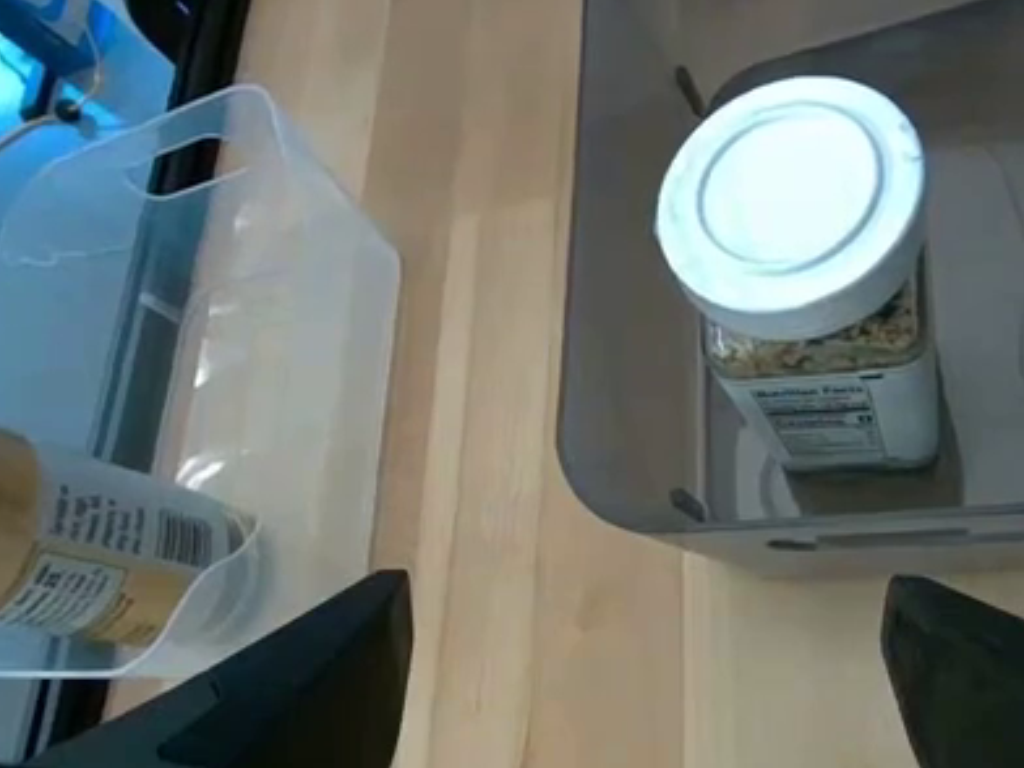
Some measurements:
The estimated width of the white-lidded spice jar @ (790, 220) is 4.1 centimeters.
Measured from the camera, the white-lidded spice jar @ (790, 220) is 14.2 centimeters away.
